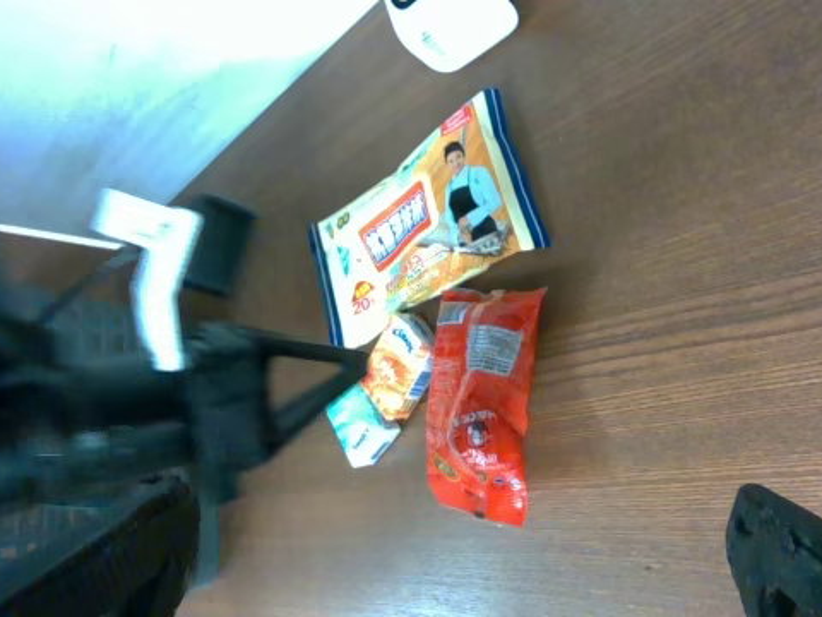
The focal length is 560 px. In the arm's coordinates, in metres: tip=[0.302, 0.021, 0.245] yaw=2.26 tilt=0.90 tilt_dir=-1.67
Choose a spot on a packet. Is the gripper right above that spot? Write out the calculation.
Packet: pixel (444, 220)
Going straight down, the gripper lands at: (792, 437)
Error right in the picture ≈ -0.213 m
Error up in the picture ≈ 0.151 m
Picture right, in the arm's axes = (cos(yaw), sin(yaw)) = (cos(2.26), sin(2.26)) = (-0.636, 0.772)
Picture up, in the arm's axes = (-sin(yaw), cos(yaw)) = (-0.772, -0.636)
Move = error right * picture right + error up * picture up = -0.213 * (-0.636, 0.772) + 0.151 * (-0.772, -0.636) = (0.019, -0.260) m
Goal = tip + move = (0.302, 0.021) + (0.019, -0.260) = (0.321, -0.239) m
Distance to move = sqrt(0.019^2 + (-0.260)^2) = 0.261 m
Lined up (within 0.02 m)? 0.261 >= 0.02, so no
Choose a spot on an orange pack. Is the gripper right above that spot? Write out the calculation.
Orange pack: pixel (487, 333)
Going straight down, the gripper lands at: (792, 437)
Error right in the picture ≈ -0.166 m
Error up in the picture ≈ 0.061 m
Picture right, in the arm's axes = (cos(yaw), sin(yaw)) = (cos(2.26), sin(2.26)) = (-0.636, 0.772)
Picture up, in the arm's axes = (-sin(yaw), cos(yaw)) = (-0.772, -0.636)
Move = error right * picture right + error up * picture up = -0.166 * (-0.636, 0.772) + 0.061 * (-0.772, -0.636) = (0.058, -0.167) m
Goal = tip + move = (0.302, 0.021) + (0.058, -0.167) = (0.360, -0.146) m
Distance to move = sqrt(0.058^2 + (-0.167)^2) = 0.177 m
Lined up (within 0.02 m)? 0.177 >= 0.02, so no
